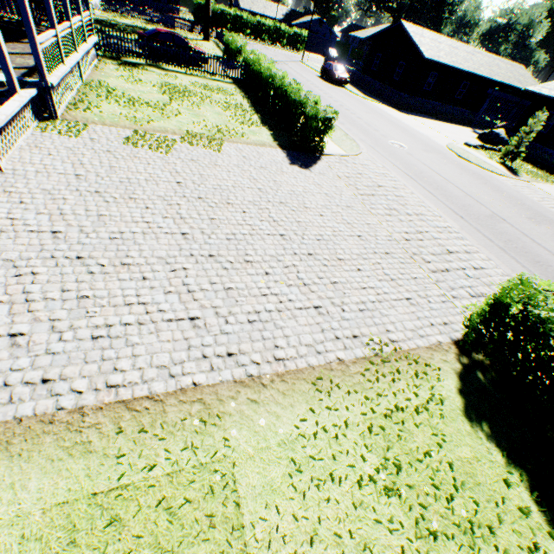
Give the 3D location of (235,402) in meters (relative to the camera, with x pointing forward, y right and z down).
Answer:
(4.07, -0.60, 1.85)

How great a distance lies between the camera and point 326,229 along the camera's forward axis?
8.20m

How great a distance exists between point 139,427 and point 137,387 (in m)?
0.55

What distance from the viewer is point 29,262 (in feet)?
16.4

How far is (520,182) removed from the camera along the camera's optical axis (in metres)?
17.8

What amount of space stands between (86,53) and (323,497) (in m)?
19.4

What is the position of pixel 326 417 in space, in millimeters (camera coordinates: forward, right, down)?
(4227, 759, 2146)

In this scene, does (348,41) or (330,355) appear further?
(348,41)

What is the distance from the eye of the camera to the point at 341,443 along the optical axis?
400 centimetres

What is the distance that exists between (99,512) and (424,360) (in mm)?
5499

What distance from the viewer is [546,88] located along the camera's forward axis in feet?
82.2

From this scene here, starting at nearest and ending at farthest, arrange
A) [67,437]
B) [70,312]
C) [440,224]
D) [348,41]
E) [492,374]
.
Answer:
[67,437]
[70,312]
[492,374]
[440,224]
[348,41]

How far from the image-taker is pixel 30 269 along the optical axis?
16.1ft

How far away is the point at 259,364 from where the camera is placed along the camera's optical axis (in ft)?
15.1

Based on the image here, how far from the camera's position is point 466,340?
236 inches

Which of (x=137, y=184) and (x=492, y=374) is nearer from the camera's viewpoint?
(x=492, y=374)

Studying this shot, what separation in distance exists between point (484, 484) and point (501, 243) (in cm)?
926

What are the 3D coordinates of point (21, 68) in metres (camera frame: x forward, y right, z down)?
(9.16, -8.46, -6.89)

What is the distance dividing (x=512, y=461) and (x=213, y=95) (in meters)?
19.4

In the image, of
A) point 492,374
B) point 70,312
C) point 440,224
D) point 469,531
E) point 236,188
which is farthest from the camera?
point 440,224

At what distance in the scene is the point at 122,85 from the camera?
44.8ft

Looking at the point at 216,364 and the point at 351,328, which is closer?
the point at 216,364

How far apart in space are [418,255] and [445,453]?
18.1 ft
